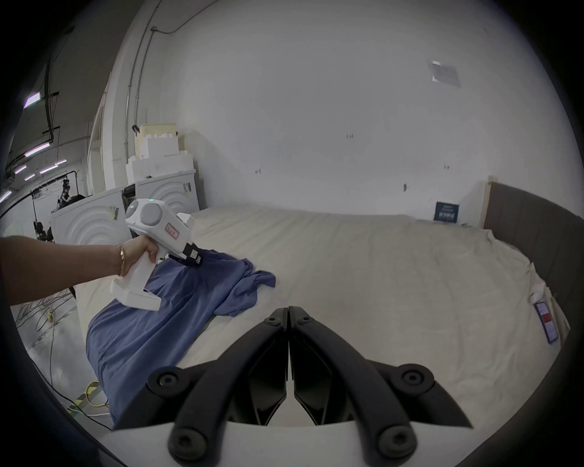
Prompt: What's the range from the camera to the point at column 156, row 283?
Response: It's about 40.1 centimetres away.

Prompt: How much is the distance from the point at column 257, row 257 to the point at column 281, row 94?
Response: My estimate is 105.1 centimetres.

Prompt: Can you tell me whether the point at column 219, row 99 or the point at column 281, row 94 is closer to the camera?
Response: The point at column 281, row 94, I think.

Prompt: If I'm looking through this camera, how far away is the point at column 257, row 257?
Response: 56.6 centimetres from the camera.

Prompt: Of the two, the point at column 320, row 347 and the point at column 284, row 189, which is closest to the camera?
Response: That's the point at column 320, row 347.

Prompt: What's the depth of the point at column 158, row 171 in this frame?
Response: It's about 96.5 centimetres away.

